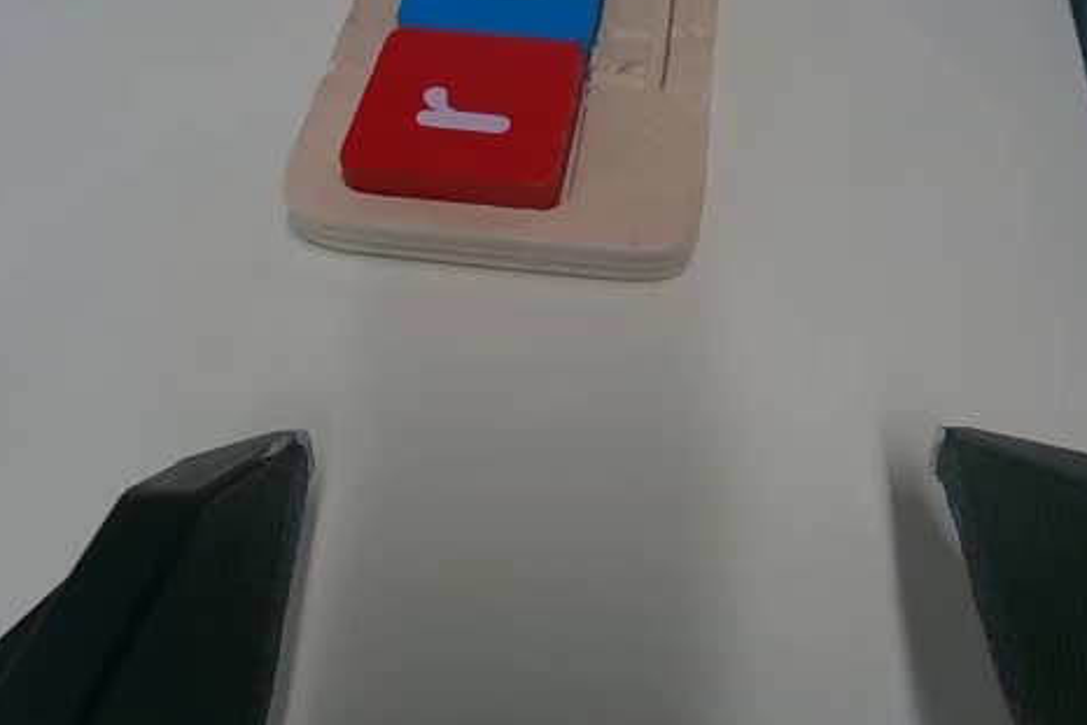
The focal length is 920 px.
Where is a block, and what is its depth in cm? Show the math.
Position in the image: (465, 117)
Edges: (357, 107), (575, 128)
Apparent size = √((575 − 357)² + (128 − 107)²) = 219 px
Physical size ≈ 3.2 cm
Distance from the camera = focal length × physical size / apparent size = 920 × 3.2 / 219 = 13.4 cm
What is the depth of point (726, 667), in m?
0.102
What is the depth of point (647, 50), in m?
0.145
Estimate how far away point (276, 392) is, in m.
0.121
